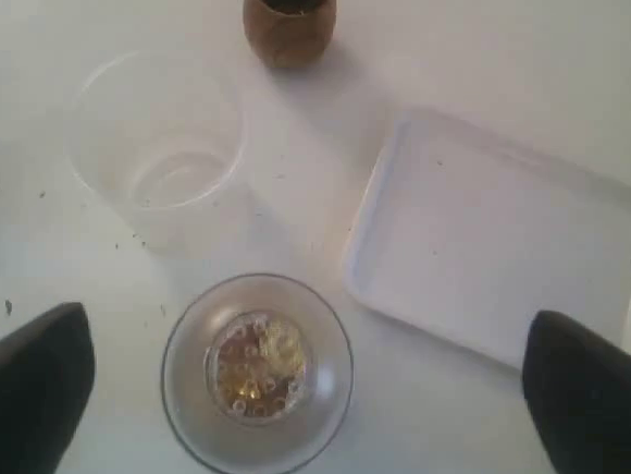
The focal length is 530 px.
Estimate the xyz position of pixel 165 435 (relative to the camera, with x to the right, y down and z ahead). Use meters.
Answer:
(-0.101, 0.133, 0.367)

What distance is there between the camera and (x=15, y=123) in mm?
417

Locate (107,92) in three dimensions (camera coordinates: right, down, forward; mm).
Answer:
(-116, -81, 296)

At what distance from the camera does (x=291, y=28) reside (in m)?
0.390

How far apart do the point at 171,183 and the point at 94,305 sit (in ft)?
0.352

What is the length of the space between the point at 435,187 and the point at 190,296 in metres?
0.209

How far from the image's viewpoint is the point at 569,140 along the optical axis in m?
0.450

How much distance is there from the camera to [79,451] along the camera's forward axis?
1.179 ft

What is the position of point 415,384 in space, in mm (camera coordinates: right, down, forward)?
(71, 105, 391)

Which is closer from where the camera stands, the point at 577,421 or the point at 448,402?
the point at 577,421

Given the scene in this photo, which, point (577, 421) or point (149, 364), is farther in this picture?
point (149, 364)

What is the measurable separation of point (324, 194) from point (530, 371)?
312 millimetres

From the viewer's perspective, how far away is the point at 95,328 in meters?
0.383

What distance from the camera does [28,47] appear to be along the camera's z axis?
43.8cm

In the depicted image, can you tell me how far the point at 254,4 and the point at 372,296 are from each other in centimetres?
23.0

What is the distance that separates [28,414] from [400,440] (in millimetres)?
322

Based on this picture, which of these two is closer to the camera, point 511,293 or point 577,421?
point 577,421

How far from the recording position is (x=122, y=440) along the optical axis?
364 mm

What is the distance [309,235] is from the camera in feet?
1.359

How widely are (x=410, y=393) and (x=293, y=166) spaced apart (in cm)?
19.3

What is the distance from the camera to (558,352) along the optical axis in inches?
4.29
